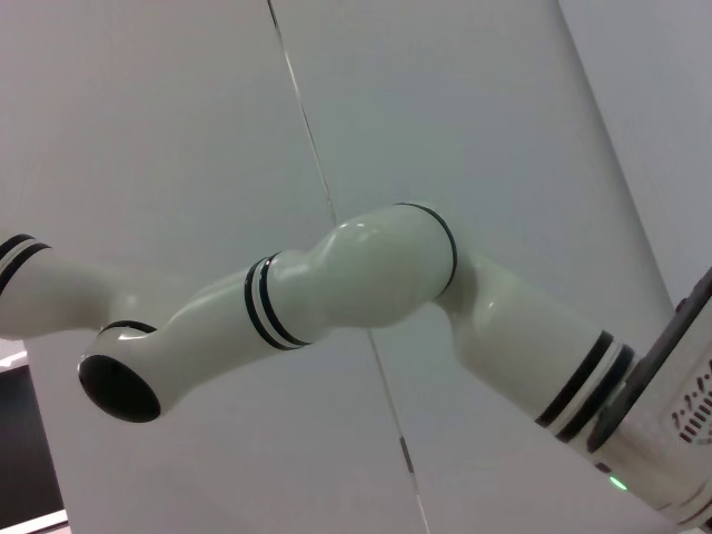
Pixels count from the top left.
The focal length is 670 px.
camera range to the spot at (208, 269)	83.2 cm
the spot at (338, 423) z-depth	82.9 cm
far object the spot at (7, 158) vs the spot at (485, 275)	the spot at (7, 158)
